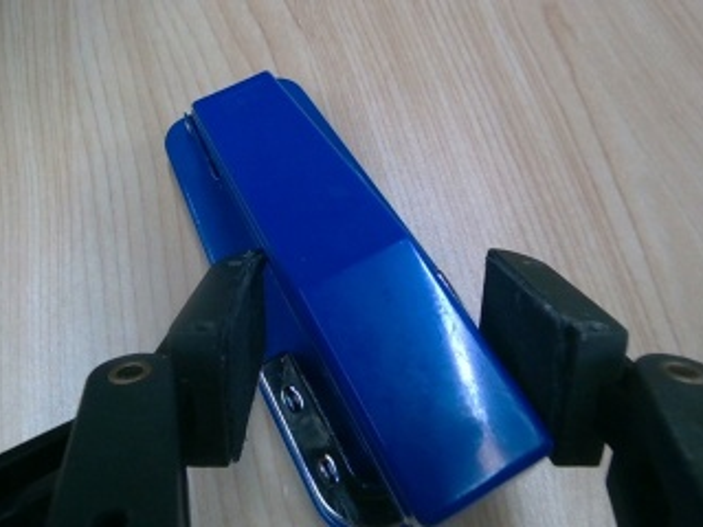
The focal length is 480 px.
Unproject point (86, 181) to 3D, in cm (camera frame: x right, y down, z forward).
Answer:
(-8.8, -2.7, 15.5)

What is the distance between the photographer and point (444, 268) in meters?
0.142

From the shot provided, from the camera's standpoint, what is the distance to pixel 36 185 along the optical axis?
0.155 metres

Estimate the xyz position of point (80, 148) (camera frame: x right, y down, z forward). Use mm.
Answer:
(-93, -40, 160)

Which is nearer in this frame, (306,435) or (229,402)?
(229,402)

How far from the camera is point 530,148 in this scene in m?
0.157

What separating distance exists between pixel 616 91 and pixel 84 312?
18.6 centimetres

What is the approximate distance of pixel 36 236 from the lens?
5.83 inches

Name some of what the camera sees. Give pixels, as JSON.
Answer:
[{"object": "blue stapler", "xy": [346, 273]}]

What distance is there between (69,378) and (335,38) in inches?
5.67

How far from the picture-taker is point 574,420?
73 mm

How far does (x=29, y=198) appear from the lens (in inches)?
6.02

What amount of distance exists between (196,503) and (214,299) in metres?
0.071

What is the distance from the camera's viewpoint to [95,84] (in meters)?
0.170

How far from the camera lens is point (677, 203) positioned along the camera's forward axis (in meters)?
0.149

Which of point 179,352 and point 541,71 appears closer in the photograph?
point 179,352

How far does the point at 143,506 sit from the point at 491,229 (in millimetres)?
123

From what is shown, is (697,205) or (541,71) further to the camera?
(541,71)
